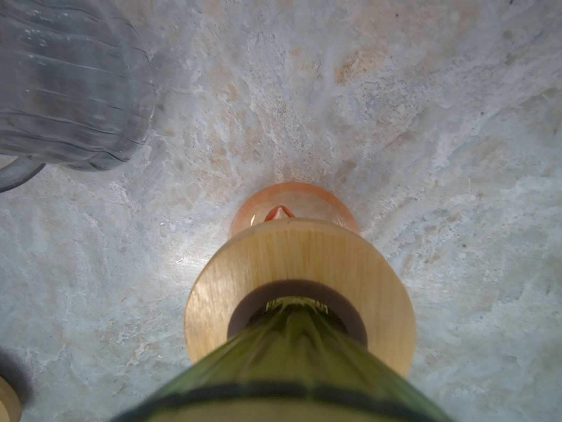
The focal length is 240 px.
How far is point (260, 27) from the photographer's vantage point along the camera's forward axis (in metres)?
0.158

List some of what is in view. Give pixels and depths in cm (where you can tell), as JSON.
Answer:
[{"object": "green dripper", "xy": [294, 347], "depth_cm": 6.9}, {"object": "wooden ring", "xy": [301, 252]}]

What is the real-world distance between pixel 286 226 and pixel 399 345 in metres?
0.068

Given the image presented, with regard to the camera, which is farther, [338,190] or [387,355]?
[338,190]

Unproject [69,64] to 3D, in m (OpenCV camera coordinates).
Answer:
(-0.106, -0.069, 0.120)

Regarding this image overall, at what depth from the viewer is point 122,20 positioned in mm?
147

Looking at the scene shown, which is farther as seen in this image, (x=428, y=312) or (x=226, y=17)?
(x=428, y=312)

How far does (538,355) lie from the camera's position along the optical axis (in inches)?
8.00

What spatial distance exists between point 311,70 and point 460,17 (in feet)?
0.312

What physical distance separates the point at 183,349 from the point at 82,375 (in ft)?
0.441

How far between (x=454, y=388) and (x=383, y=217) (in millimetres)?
180

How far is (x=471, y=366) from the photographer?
0.214 metres

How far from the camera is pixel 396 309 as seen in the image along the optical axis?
0.094 m

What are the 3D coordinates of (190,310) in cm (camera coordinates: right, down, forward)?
(-3.8, 3.9, 10.1)

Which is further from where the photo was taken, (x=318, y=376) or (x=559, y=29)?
(x=559, y=29)

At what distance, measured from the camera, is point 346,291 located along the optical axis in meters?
0.093

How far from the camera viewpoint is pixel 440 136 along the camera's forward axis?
16.4 centimetres

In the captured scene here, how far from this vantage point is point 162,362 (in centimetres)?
25.2
